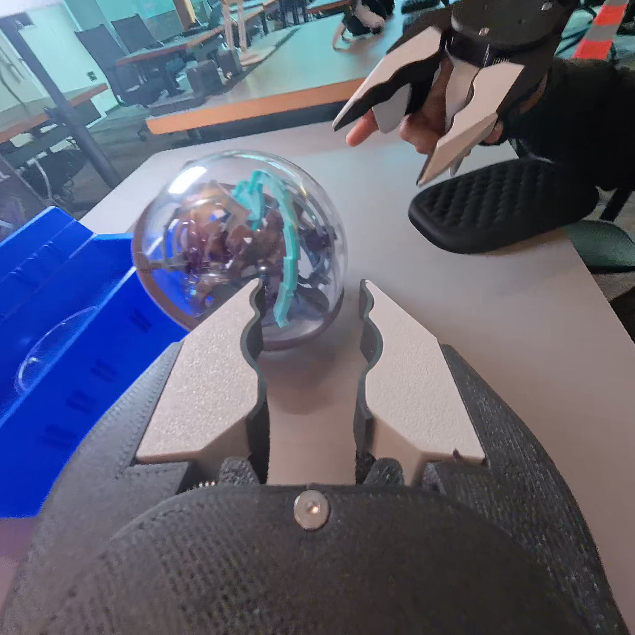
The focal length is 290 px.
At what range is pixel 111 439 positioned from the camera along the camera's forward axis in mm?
65

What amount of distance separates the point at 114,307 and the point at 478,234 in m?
0.34

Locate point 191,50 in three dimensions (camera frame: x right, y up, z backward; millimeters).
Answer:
(-1126, 2392, -2516)

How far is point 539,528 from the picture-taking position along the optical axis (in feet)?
0.17

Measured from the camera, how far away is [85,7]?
4113 mm

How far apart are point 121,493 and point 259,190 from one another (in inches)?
6.21

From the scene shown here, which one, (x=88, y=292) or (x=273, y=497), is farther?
(x=88, y=292)

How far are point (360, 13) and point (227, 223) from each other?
1.04m

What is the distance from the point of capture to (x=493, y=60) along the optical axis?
0.679 ft

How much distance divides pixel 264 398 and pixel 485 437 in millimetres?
53

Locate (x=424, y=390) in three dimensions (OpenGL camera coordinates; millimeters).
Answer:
(28, -19, -79)

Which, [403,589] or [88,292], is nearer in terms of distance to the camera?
[403,589]

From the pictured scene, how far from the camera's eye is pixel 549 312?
24.8cm

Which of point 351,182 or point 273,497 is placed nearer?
point 273,497

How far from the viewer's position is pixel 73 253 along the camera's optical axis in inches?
14.50

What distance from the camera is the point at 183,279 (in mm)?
173

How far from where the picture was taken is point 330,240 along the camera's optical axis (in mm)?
191

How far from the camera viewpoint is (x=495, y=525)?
0.175 ft

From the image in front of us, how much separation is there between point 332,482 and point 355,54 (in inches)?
36.87

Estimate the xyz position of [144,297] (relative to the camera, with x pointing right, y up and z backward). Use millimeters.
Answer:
(-144, 18, -239)

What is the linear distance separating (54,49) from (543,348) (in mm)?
6608

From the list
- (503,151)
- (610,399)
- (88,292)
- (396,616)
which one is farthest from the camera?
(503,151)

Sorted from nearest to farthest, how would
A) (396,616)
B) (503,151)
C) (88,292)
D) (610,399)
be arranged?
(396,616)
(610,399)
(88,292)
(503,151)
